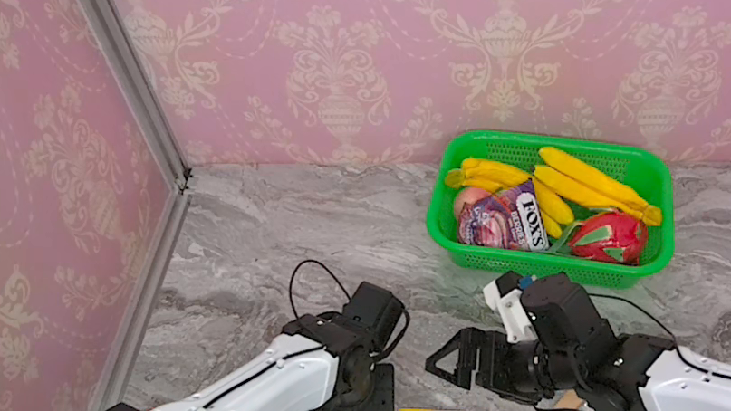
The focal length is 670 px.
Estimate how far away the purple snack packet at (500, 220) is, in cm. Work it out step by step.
Opposite edges: (457, 223), (544, 216)
Physical size ≈ 14.2 cm
Size in pixels = sqrt((544 - 457)^2 + (223 - 216)^2) = 87 px
Distance from the camera = focal length * physical size / size in pixels = 670 * 14.2 / 87 = 109.4 cm
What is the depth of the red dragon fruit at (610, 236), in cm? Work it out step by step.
Opposite edges: (572, 225), (647, 246)
Physical size ≈ 11.8 cm
Size in pixels = sqrt((647 - 572)^2 + (246 - 225)^2) = 78 px
Distance from the camera = focal length * physical size / size in pixels = 670 * 11.8 / 78 = 101.4 cm
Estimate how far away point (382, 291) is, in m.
0.746
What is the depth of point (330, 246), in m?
1.123
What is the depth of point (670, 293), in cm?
106.2
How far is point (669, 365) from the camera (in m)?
0.615
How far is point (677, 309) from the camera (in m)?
1.048
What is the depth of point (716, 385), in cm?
56.7
